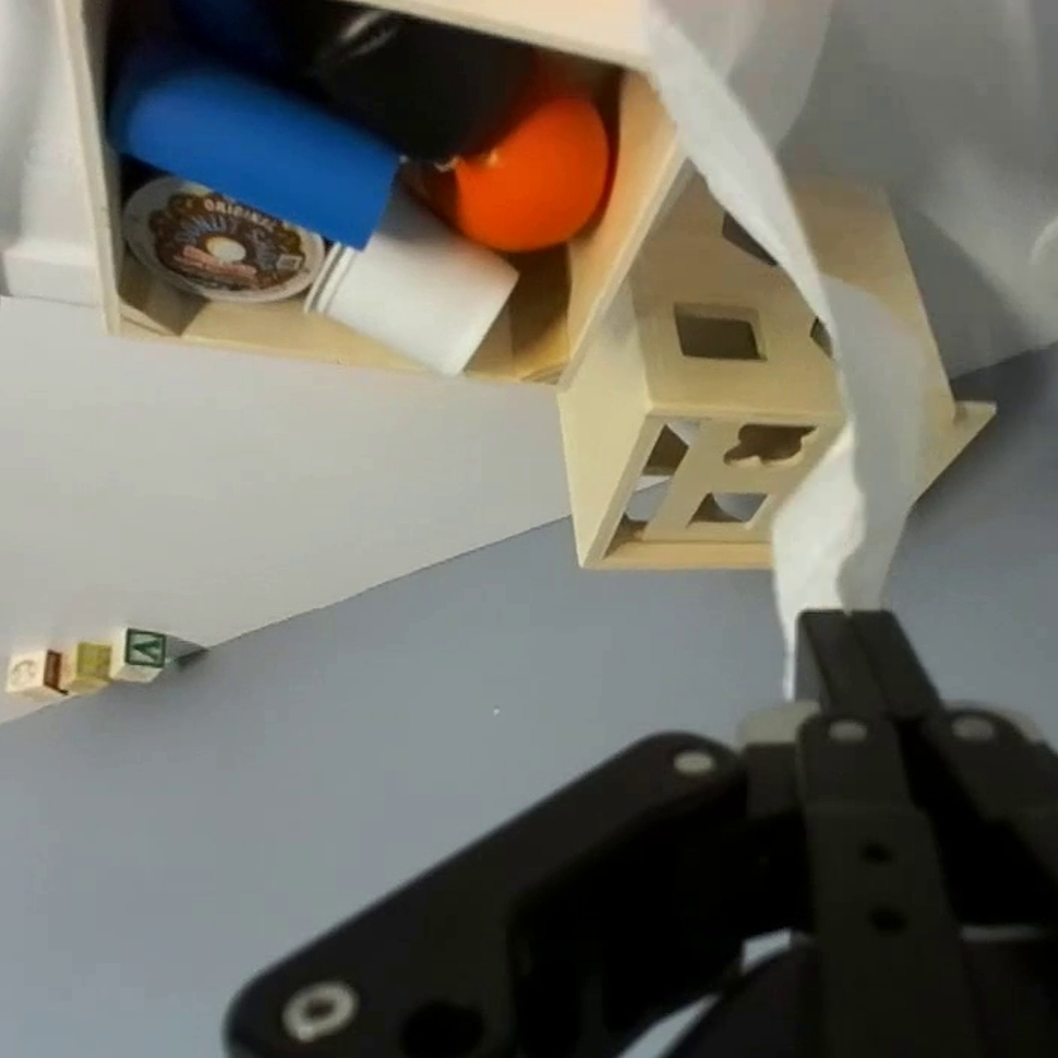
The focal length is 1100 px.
Input: Before I do anything, I need to know how wide the white cup is. A rough figure will do.
Output: 4 cm
Input: Give the depth of the white cup relative to the camera.
A: 15 cm
B: 29 cm
Output: B
